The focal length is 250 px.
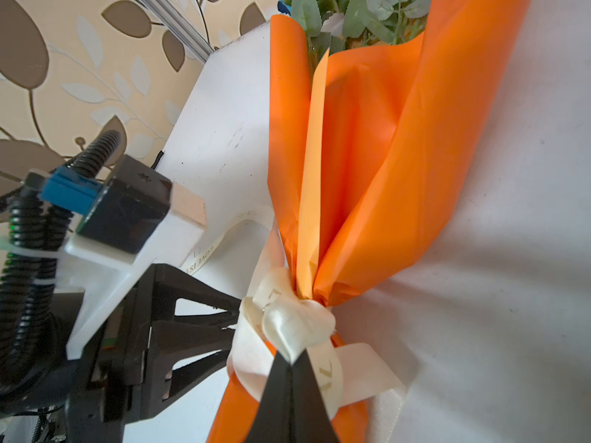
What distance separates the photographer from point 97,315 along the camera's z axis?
0.412 ft

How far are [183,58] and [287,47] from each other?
24.22 inches

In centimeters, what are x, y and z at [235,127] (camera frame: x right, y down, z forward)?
(-9.9, -14.5, 40.2)

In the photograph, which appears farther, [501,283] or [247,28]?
[247,28]

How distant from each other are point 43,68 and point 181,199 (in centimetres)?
63.0

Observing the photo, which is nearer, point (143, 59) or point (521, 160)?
point (521, 160)

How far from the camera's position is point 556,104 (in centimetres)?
15.1

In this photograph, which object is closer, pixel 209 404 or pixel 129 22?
pixel 209 404

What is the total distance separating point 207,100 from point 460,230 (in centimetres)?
53.2

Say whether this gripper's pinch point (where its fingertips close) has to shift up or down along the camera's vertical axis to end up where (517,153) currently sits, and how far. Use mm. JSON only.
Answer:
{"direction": "up", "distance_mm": 87}

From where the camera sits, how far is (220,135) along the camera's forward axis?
423 millimetres

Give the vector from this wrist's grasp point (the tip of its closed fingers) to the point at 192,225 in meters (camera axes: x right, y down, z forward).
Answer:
(-0.045, -0.046, 0.019)

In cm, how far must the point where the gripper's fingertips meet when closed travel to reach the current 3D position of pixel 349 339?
9.8

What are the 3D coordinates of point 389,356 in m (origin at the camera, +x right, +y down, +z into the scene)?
(0.060, 0.080, 0.161)

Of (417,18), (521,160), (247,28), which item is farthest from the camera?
(247,28)

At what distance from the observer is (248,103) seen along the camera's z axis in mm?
405

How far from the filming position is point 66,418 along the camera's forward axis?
0.127m

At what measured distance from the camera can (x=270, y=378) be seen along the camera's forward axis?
0.244 feet

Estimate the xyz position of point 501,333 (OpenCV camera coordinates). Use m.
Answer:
(0.108, 0.055, 0.134)

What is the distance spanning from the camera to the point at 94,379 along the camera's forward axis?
0.132 m

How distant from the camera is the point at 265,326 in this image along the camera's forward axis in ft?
0.319

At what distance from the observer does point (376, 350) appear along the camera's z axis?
16.7cm

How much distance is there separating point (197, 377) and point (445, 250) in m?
0.187

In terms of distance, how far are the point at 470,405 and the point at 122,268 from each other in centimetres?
18.3

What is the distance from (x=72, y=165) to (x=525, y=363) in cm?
23.2

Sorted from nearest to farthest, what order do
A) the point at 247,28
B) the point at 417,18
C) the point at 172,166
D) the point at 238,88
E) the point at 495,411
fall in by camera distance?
the point at 495,411 → the point at 417,18 → the point at 238,88 → the point at 172,166 → the point at 247,28

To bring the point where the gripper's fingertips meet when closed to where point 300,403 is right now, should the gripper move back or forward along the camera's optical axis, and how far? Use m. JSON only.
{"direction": "back", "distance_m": 0.029}
